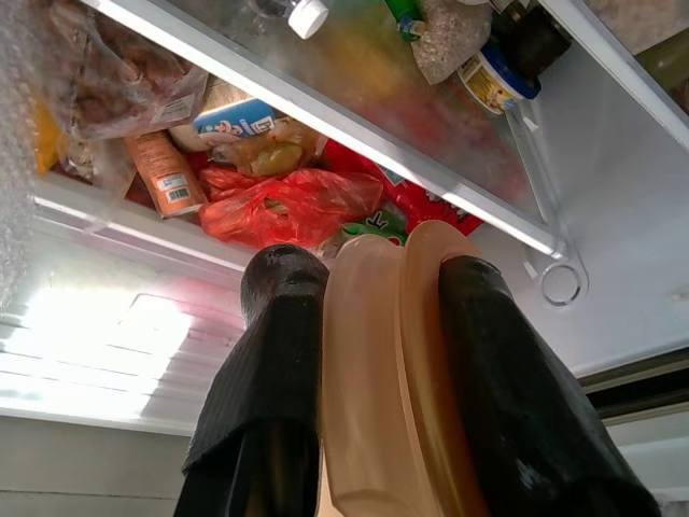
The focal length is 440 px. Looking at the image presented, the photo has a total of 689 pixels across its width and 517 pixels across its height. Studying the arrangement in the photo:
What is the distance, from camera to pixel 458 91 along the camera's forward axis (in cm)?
52.6

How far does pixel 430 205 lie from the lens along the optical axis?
1.501 ft

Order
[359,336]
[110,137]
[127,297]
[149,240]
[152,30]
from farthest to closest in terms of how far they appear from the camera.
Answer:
1. [127,297]
2. [149,240]
3. [110,137]
4. [152,30]
5. [359,336]

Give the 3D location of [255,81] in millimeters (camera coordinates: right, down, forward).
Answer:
(-61, -116, 282)

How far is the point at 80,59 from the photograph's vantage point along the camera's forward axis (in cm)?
29.2

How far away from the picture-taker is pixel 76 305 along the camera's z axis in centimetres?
52.9

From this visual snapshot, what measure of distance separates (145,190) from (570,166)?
1.481ft

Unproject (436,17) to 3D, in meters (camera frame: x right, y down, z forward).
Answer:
(0.092, -0.254, 0.455)

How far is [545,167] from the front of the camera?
1.672 feet

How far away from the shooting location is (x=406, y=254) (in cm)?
8.5

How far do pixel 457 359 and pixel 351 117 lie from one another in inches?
11.52

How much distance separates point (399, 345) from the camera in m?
0.069

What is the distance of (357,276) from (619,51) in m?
0.281

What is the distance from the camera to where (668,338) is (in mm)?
388

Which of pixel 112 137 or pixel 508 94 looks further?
pixel 508 94

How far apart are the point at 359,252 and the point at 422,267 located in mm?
15

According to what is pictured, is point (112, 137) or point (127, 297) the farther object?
point (127, 297)

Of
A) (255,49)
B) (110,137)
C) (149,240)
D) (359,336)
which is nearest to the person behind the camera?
(359,336)

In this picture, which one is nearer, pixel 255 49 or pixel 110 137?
pixel 255 49

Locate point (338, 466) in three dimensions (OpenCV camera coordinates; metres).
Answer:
(-0.002, 0.031, 0.063)

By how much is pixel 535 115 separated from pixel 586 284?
226 millimetres

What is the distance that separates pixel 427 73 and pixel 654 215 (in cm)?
27.0

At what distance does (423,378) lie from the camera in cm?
6.5
